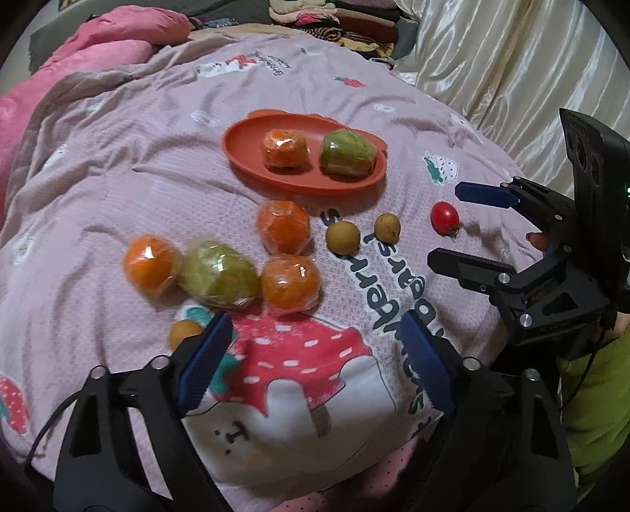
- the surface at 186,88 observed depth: 27.6 cm
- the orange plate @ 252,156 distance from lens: 21.2 cm
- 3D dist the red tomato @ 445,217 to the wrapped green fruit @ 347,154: 10.9 cm
